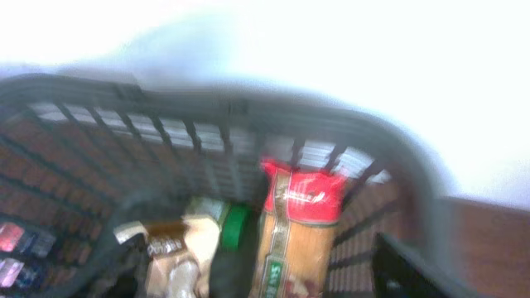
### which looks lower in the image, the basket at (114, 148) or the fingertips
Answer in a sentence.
The fingertips are lower in the image.

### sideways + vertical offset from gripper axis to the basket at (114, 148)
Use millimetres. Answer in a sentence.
It's 192 mm left and 72 mm down.

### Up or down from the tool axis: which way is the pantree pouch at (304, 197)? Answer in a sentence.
Shift down.

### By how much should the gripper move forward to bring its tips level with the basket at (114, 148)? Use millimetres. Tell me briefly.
The basket: 239 mm.

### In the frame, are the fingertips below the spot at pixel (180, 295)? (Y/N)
N.

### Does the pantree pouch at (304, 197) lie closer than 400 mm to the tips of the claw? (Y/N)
Y

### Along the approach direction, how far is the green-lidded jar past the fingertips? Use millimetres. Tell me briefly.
About 246 mm, forward only.

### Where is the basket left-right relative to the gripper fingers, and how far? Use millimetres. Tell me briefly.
Just about 192 mm left.

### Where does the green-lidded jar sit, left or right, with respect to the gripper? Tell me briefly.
Going by the photo, left.

